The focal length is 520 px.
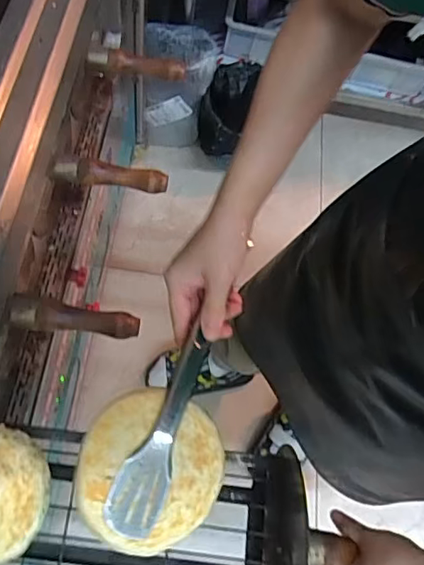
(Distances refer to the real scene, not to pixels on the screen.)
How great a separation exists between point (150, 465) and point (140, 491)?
0.02 meters

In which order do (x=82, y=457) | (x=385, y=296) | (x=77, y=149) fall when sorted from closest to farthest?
1. (x=82, y=457)
2. (x=385, y=296)
3. (x=77, y=149)

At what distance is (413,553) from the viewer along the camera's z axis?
0.51 m

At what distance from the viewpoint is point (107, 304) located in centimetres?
135.6

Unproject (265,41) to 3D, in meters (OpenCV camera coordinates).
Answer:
(0.148, -0.658, 1.349)

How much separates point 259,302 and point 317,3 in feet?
1.88

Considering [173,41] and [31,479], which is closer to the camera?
[31,479]

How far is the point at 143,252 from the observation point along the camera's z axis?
4.597 feet

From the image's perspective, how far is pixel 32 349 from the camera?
0.70 meters

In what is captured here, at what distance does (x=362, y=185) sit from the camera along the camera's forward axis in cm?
60.8

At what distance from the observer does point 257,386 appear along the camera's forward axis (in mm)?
1330

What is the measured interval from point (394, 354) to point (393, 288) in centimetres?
9.4

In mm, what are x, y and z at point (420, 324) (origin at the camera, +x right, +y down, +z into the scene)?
(179, 32, 468)

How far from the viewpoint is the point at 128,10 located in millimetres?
820

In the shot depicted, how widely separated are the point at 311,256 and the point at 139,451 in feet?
1.10

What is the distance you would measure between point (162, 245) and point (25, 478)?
0.91 metres

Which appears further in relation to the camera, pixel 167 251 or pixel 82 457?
pixel 167 251

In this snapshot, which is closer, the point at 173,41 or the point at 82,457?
the point at 82,457

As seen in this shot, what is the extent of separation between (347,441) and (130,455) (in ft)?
1.29

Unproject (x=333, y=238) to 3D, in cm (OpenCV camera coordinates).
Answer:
(14.9, -5.8, 64.8)

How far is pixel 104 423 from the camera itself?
455 millimetres

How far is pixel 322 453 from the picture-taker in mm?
870

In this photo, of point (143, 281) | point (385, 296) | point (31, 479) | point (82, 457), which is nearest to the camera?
point (82, 457)
